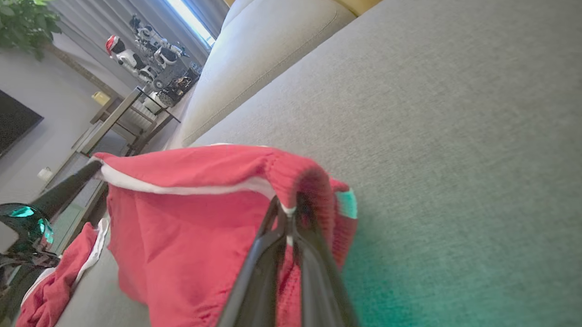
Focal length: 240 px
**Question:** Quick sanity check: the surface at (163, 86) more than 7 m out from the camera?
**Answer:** No.

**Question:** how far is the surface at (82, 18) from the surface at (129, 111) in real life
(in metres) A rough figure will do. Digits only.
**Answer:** 1.4

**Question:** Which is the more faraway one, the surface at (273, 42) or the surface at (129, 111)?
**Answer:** surface at (129, 111)

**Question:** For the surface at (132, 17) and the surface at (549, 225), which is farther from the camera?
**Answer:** surface at (132, 17)

